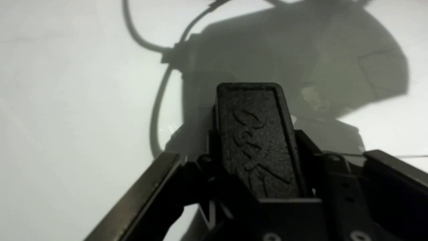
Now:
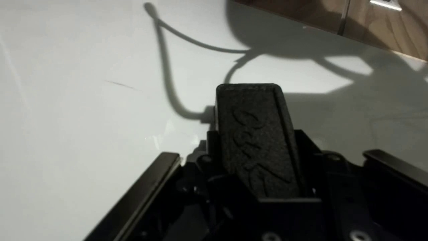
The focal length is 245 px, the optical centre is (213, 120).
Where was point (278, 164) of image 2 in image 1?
moved
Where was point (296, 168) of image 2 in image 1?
on the gripper
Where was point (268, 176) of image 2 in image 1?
moved
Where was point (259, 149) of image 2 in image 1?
moved
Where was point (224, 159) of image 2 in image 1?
on the gripper
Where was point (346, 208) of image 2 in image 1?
on the gripper
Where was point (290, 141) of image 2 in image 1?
on the gripper
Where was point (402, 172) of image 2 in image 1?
on the gripper
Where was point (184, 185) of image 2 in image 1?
on the gripper
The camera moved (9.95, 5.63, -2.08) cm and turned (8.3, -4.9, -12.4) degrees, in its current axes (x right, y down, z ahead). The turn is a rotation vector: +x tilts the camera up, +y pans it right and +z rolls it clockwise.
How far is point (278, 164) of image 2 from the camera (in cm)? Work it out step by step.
In image 1: it moved, so can't triangulate
Estimated depth: about 13.5 cm
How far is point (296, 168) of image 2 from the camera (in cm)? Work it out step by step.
In image 1: it moves with the camera, so can't triangulate
Estimated depth: about 13.2 cm
